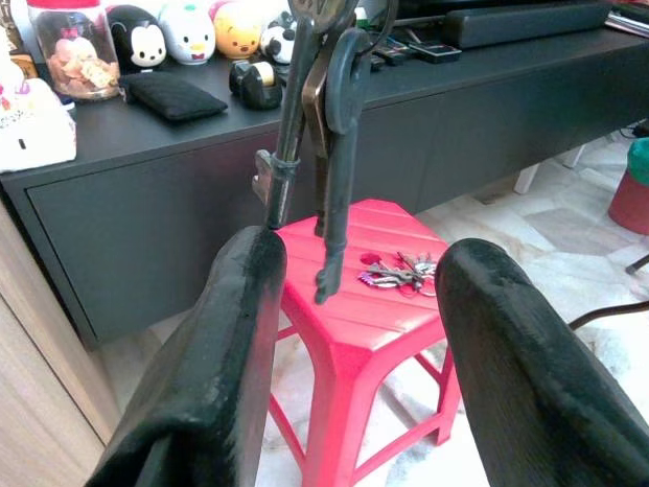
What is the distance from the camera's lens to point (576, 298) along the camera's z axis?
1.219m

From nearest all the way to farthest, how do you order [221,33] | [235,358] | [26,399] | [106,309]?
[235,358] < [26,399] < [106,309] < [221,33]

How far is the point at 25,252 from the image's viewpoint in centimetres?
54.1

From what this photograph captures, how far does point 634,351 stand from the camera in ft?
3.536

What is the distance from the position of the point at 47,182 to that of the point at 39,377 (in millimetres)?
235

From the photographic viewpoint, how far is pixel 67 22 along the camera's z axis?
63.6 cm

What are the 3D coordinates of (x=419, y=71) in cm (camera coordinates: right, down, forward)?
(20.9, -37.8, 93.4)

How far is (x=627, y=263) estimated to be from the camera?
53.34 inches

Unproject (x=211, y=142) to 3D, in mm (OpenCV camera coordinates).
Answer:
(-169, -152, 645)

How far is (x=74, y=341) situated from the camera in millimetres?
633

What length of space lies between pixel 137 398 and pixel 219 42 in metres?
0.963

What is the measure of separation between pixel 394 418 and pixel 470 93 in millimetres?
731

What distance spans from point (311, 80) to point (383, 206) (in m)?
0.630

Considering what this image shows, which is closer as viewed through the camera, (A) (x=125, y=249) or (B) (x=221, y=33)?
(A) (x=125, y=249)

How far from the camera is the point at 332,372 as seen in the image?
0.532 m

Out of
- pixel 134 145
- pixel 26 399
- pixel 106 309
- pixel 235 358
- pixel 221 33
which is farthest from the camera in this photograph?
pixel 221 33

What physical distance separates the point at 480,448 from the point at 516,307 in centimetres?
2.9

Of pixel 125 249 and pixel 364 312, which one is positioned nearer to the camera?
pixel 364 312

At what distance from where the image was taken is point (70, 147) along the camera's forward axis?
1.781 ft

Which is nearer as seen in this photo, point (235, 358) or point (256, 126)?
point (235, 358)

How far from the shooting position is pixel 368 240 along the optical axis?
666mm

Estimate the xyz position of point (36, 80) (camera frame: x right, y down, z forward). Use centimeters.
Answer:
(-40.2, -22.7, 60.1)

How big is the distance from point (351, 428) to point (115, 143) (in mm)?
514
